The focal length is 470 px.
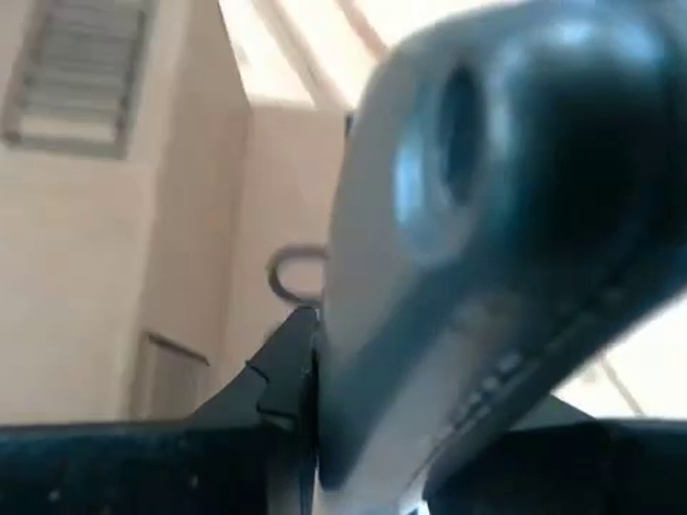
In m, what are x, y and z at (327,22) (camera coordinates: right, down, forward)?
(-0.011, -0.151, 0.295)

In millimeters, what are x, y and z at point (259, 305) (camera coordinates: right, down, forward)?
(-40, 23, 220)

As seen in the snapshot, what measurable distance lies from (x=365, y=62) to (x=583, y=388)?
0.222m

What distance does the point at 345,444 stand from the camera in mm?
76

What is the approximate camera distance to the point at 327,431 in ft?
0.258

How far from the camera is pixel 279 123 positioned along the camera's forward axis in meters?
0.255

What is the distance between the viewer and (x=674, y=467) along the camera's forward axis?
0.039 metres

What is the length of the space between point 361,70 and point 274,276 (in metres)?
0.144

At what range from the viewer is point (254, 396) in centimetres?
6.7

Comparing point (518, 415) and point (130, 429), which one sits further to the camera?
point (518, 415)

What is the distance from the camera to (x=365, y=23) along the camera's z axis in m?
0.298

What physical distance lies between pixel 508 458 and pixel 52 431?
0.047 metres

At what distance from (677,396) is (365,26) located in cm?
27.4

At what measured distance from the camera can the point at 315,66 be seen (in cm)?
28.0

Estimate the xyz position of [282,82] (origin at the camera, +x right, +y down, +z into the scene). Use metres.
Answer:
(-0.037, -0.104, 0.273)

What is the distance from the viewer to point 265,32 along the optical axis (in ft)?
0.951

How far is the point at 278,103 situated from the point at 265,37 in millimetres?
57

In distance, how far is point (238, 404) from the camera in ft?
0.214

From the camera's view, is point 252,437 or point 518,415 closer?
point 252,437

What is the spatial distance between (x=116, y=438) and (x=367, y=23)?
1.025 ft
